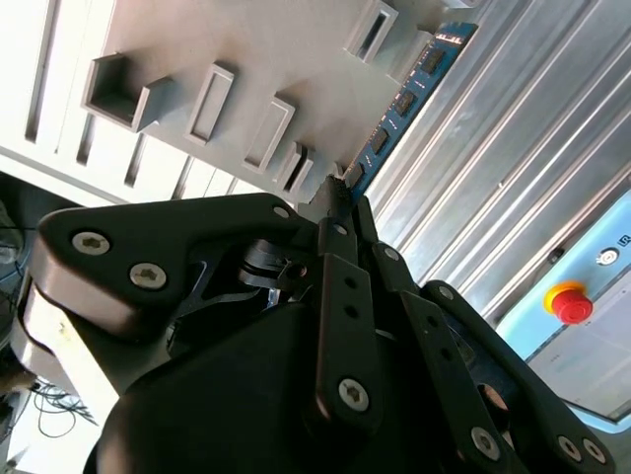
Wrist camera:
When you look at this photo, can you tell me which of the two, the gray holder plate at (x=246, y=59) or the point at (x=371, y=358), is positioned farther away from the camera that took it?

gray holder plate at (x=246, y=59)

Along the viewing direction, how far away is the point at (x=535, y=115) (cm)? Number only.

30.0

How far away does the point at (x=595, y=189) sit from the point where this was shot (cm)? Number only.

33.2

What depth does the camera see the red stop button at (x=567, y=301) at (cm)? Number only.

32.7

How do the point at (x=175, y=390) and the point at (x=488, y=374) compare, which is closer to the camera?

point at (x=175, y=390)

